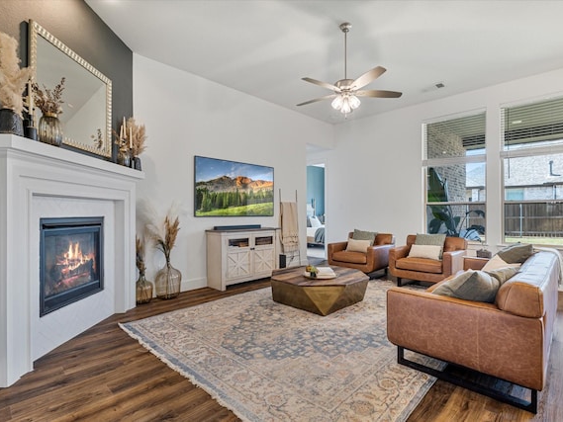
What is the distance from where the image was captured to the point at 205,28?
3.57 metres

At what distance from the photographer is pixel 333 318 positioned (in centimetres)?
327

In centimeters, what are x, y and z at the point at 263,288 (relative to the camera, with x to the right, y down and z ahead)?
(-27, 121, 471)

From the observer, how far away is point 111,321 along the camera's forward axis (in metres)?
3.30

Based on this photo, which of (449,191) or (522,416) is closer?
(522,416)

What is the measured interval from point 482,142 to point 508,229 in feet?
5.27

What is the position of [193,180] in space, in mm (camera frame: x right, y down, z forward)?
(-1383, -483, 4777)

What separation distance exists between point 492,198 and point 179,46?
5502mm

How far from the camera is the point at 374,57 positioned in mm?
4132

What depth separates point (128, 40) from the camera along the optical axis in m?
3.84

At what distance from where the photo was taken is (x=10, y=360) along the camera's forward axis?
214 centimetres

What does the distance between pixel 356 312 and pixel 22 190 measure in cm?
332

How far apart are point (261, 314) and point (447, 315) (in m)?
2.06

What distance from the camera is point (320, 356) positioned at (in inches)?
95.9

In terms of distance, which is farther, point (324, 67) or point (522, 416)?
point (324, 67)

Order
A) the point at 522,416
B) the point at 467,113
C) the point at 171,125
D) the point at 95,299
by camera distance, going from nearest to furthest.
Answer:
the point at 522,416 < the point at 95,299 < the point at 171,125 < the point at 467,113

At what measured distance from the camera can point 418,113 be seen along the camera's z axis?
6020mm

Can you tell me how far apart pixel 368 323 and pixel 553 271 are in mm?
1641

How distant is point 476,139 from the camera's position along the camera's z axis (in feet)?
17.8

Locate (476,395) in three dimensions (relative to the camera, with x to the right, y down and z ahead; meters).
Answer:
(1.25, 1.19, 1.89)

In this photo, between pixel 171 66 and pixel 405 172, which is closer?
pixel 171 66

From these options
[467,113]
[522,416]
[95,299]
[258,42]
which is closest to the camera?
[522,416]

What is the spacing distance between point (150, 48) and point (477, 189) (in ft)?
18.8
